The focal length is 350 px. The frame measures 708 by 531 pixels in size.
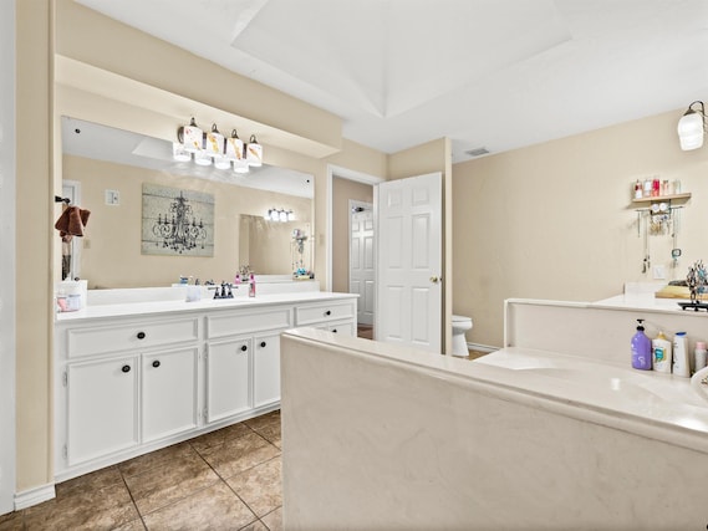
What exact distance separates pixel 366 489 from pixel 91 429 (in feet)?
5.60

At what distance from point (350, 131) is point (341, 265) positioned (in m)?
2.51

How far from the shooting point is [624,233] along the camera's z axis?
10.8 ft

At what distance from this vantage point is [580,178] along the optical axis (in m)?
3.56

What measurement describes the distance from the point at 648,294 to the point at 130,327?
3.94 m

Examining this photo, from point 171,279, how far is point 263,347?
33.0 inches

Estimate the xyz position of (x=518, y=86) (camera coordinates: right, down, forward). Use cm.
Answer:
(125, -137, 270)

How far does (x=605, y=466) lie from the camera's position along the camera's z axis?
0.47 meters

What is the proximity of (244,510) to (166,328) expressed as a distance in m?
1.04

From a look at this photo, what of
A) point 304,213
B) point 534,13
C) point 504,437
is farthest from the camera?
point 304,213

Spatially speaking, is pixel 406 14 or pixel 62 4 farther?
pixel 406 14

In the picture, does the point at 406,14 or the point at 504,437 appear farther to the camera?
the point at 406,14

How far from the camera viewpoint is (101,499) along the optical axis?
159 cm

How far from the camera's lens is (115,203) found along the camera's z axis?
7.46ft

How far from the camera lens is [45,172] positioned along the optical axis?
160 centimetres

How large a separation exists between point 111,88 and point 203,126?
62 cm

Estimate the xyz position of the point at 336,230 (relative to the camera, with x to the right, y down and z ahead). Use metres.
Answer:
(-0.28, -0.55, 5.51)

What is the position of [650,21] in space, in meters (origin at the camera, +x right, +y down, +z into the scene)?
(1.67, -1.37, 2.00)

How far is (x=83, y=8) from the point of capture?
188 cm

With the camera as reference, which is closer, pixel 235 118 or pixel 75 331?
pixel 75 331

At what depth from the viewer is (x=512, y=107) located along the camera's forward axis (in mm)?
3043

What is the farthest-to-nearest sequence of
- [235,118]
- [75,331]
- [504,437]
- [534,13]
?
[235,118]
[534,13]
[75,331]
[504,437]

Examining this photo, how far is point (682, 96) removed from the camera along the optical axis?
2.83 m
